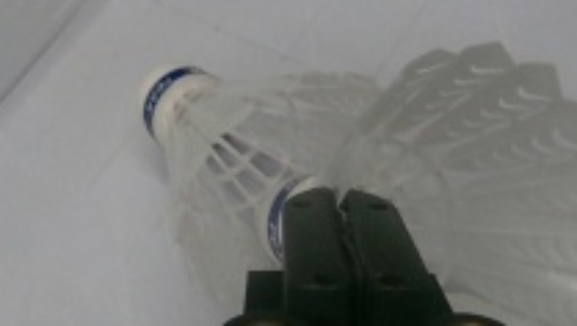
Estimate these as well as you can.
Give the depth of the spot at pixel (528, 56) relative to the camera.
approx. 7.1 in
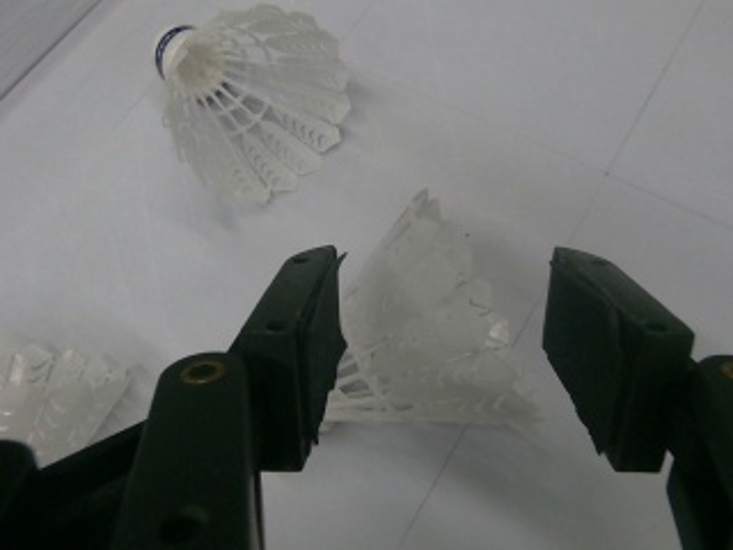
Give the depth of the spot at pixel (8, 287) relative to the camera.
approx. 7.6 in
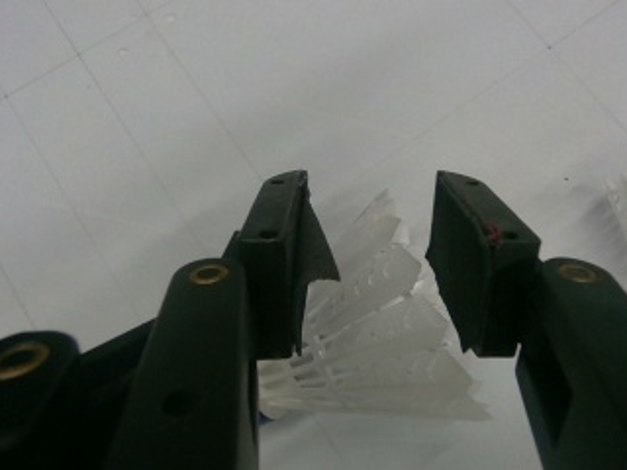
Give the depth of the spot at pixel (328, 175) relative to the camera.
approx. 6.1 in
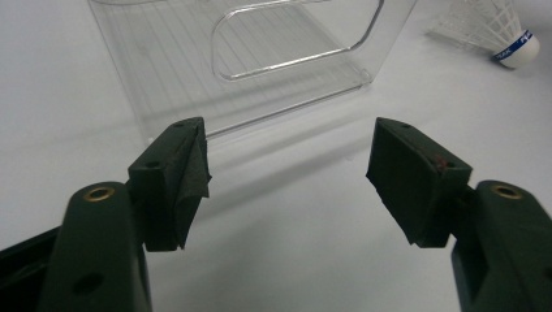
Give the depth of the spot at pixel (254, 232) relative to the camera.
approx. 5.1 in
